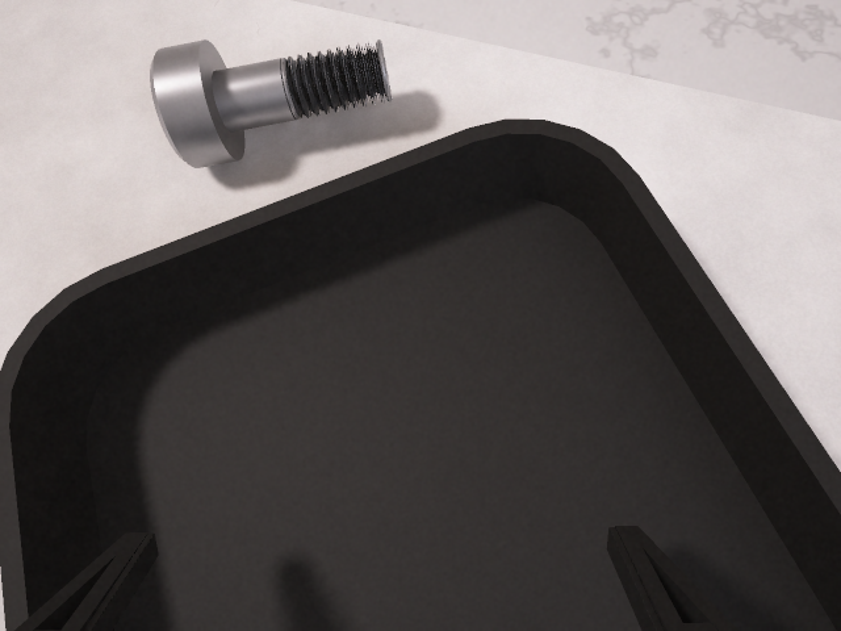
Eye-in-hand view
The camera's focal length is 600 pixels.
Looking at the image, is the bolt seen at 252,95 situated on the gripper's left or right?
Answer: Pretty sure it's left.
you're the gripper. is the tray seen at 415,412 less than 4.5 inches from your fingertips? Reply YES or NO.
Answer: YES
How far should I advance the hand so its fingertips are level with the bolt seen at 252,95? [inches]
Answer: That'd be 3.8 inches.
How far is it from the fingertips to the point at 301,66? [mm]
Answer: The gap is 144 millimetres.
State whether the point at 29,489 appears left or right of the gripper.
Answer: Left, that's it.
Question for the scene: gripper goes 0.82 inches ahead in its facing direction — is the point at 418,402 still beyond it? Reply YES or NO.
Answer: YES
